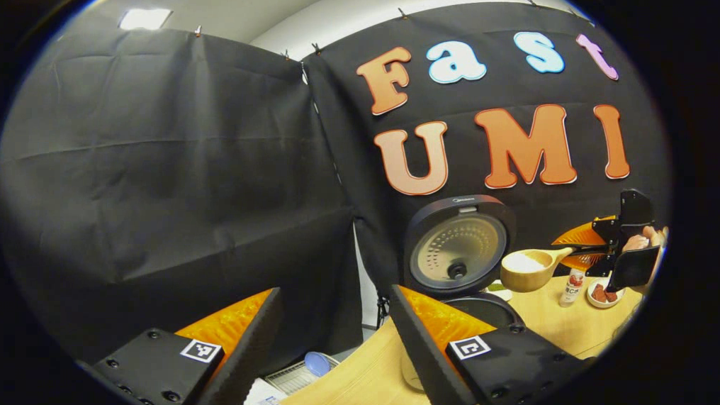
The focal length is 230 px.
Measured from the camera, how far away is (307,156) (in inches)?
38.27

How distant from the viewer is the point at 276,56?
3.075 feet

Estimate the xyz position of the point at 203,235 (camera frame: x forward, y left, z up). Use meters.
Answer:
(0.519, 0.437, -0.113)

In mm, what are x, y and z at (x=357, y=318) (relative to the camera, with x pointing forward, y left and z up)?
(1136, -6, -752)

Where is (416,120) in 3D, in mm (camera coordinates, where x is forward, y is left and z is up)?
(852, -239, 373)

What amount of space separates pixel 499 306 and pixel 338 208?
2.725 ft

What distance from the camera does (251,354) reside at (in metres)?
0.077

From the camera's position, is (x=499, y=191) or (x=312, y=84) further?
(x=312, y=84)

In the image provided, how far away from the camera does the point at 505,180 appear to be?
27.09 inches

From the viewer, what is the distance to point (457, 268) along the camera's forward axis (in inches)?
16.86

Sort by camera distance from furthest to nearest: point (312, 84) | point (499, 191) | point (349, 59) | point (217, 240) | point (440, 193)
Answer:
point (312, 84), point (349, 59), point (440, 193), point (499, 191), point (217, 240)

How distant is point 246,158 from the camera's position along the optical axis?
0.704 meters

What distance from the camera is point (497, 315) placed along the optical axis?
35.2 cm

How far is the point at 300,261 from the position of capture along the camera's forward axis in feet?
2.657

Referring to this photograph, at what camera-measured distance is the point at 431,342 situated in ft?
0.270

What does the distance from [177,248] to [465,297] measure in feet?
2.375

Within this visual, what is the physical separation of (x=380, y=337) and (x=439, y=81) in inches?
40.21

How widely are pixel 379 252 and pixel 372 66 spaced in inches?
41.00

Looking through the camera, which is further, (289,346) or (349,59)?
(349,59)

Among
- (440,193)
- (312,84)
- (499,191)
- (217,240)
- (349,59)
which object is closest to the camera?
(217,240)

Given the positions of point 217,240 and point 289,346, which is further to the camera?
point 289,346

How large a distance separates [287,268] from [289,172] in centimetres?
42.2

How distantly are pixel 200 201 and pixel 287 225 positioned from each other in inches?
13.09
